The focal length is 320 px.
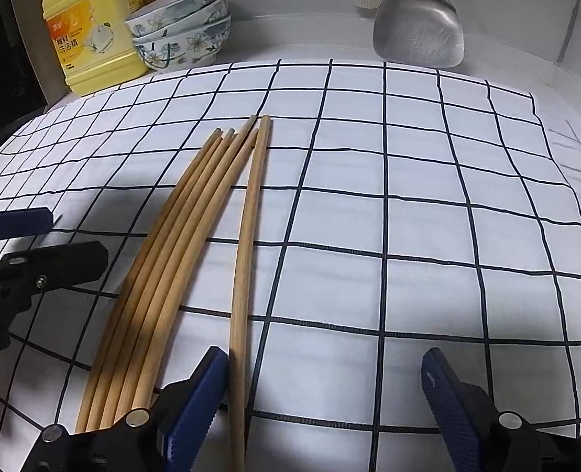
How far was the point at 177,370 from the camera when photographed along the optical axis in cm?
11.6

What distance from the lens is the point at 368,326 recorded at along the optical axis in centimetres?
12.2

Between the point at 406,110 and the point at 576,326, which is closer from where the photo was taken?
the point at 576,326

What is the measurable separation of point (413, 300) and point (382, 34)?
0.272m

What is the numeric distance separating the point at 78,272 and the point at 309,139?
155mm

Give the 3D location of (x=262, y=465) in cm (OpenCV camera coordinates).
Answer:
(-1.2, 7.8, 9.0)

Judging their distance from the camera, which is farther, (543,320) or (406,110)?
(406,110)

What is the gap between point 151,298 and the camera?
137 millimetres

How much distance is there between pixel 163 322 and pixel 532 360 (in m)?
0.160

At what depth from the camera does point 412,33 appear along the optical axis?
251 mm

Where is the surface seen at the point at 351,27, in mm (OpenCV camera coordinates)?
(65, -260, 332)

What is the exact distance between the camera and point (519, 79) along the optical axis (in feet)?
0.997

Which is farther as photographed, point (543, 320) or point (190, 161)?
point (190, 161)

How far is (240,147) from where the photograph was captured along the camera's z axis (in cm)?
20.5

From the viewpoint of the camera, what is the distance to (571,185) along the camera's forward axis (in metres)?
0.164

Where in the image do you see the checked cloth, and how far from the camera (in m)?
(429, 236), 0.147 m

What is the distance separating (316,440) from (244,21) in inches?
17.00

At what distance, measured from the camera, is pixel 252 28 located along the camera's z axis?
34.9cm
